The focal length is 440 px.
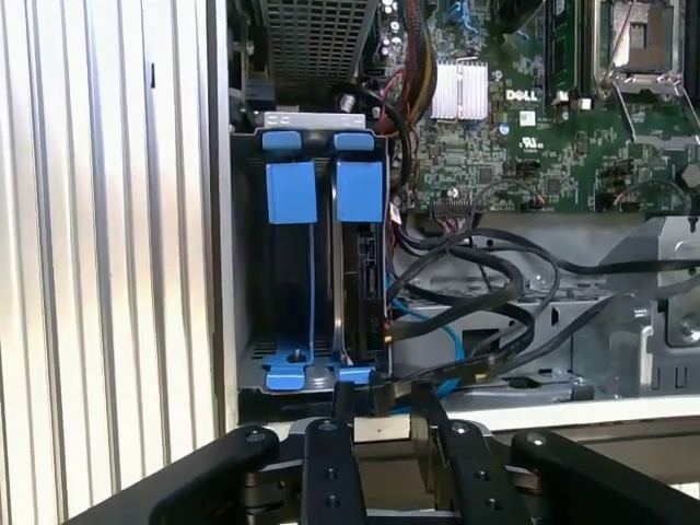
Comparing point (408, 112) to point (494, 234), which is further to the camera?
point (494, 234)

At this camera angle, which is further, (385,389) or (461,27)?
(461,27)

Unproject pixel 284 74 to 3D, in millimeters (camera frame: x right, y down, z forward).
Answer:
(-40, -120, 268)

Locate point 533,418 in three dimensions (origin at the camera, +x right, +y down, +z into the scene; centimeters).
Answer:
(8.3, 6.8, 19.4)

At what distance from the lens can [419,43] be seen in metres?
0.26

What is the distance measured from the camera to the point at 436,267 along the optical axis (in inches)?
13.66

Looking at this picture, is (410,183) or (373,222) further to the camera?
(410,183)

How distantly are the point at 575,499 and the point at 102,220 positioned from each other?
0.34 m

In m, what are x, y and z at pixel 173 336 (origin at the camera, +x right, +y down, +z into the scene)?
(-0.135, 0.052, 0.331)

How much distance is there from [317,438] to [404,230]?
9.72 inches

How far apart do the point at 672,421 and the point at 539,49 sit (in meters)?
0.28

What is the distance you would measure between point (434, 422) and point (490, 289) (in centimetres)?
24.1

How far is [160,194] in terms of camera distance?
1.072ft

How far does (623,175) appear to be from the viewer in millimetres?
359

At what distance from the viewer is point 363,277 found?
0.20 meters

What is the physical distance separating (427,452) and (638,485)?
0.05m

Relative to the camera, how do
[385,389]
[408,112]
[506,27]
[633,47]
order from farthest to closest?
1. [633,47]
2. [506,27]
3. [408,112]
4. [385,389]

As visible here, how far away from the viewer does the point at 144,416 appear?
1.079ft

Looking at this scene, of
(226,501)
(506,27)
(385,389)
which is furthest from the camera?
(506,27)

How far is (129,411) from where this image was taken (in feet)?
1.07

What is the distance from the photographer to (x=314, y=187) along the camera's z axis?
0.19 meters

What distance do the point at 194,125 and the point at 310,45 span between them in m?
0.14

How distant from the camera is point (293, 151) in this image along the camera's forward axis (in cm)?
19.0
